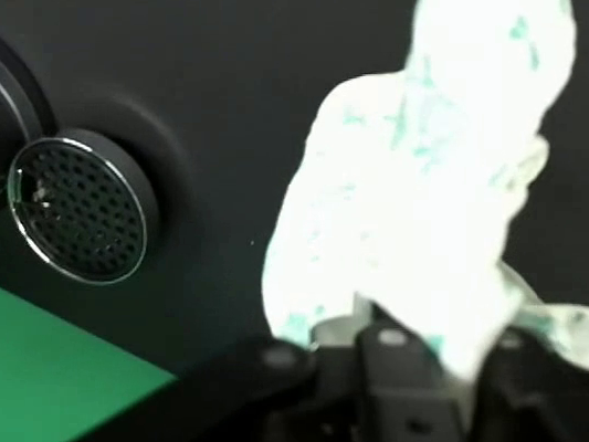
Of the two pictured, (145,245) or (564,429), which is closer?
(564,429)

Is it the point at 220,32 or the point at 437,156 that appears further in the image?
the point at 220,32

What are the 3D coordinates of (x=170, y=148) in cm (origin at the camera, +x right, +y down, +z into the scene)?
(-6.8, -4.0, 43.8)

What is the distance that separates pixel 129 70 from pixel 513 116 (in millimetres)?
325

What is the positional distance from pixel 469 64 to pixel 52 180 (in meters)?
0.351

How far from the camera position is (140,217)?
16.72 inches

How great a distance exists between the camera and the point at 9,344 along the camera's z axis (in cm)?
73.5

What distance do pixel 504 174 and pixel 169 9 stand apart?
0.298 m

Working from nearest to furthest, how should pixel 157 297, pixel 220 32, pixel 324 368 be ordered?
pixel 324 368 < pixel 220 32 < pixel 157 297

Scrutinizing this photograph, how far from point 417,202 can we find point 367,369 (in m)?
0.032

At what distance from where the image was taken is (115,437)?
10.1 centimetres

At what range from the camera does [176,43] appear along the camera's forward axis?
0.405m

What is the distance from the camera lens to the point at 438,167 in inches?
5.22

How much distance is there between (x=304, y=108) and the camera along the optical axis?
0.397 m

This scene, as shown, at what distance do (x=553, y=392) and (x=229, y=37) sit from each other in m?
0.312

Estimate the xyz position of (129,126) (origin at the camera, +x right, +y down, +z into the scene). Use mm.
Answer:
(-91, -52, 442)

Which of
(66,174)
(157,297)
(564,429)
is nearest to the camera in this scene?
(564,429)

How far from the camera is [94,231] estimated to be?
0.445 metres

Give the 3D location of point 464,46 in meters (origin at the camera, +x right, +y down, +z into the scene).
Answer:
(0.026, -0.027, 0.126)

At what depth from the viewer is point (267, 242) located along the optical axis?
447mm

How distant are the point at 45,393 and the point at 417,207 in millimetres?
626

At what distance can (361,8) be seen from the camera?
0.362m

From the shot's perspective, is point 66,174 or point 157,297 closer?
point 66,174
